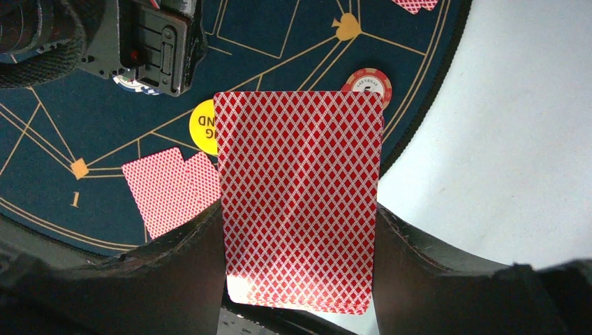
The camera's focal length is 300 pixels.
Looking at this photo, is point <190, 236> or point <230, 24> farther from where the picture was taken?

point <230, 24>

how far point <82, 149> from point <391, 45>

approx. 30.5 centimeters

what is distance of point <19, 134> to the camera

approx. 29.2 centimeters

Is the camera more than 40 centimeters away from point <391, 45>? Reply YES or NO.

NO

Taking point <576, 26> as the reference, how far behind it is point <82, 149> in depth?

approx. 4.6 centimeters

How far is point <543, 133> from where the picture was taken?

approx. 26.1 centimeters

